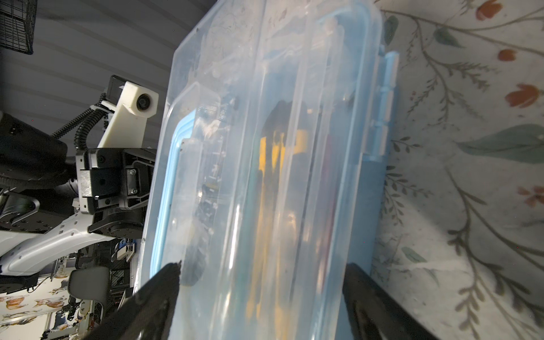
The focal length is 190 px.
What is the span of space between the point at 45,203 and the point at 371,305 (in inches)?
14.02

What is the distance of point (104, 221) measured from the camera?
0.22m

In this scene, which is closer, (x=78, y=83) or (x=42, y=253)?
(x=42, y=253)

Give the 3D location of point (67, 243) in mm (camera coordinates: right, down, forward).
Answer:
(-245, 92, 240)

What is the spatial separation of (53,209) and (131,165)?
0.439ft

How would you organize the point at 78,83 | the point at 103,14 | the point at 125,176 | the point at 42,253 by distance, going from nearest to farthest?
the point at 125,176 → the point at 42,253 → the point at 103,14 → the point at 78,83

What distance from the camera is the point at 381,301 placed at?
0.217 feet

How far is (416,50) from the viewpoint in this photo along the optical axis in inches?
5.55

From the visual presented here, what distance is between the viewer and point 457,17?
0.414 feet

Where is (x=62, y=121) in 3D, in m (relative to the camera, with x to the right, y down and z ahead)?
(-0.524, -0.108, 0.501)

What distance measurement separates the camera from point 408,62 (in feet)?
0.47

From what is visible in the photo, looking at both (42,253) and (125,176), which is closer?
(125,176)

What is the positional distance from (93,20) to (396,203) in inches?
24.72

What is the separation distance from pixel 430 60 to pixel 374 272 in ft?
0.49

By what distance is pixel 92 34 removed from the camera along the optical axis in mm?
426

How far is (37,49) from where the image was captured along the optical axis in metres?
0.41

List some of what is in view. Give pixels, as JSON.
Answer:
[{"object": "lid", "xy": [273, 153]}]

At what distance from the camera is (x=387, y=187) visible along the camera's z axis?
0.14m
